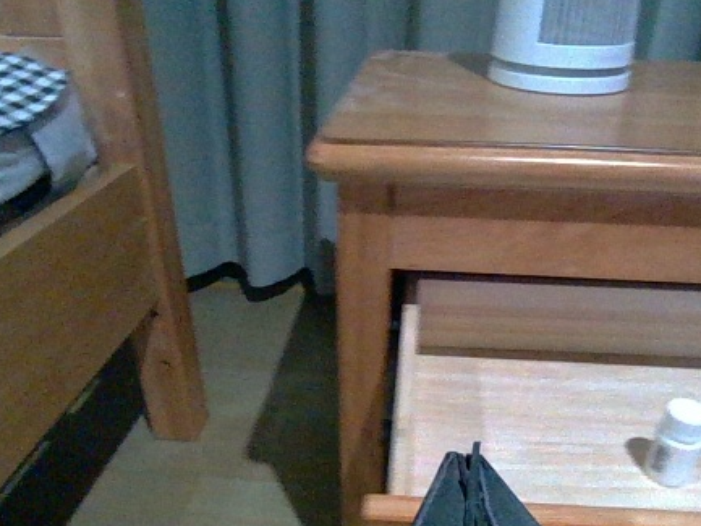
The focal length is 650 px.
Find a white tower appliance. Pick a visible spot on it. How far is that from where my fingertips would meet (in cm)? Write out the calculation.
Where the fingertips would meet: at (457, 478), depth ≈ 10.2 cm
White tower appliance: at (569, 0), depth ≈ 51.7 cm
Ahead = object depth − fingertip depth = 51.7 − 10.2 = 41.5 cm
Right of the fingertips ≈ 12.7 cm
Down from the fingertips ≈ -29.7 cm
Straight-line distance = √(ahead² + right² + down²) = √(41.5² + 12.7² + (-29.7)²) = 52.6 cm
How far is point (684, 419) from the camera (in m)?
0.381
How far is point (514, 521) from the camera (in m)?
0.083
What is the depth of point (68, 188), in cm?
59.3
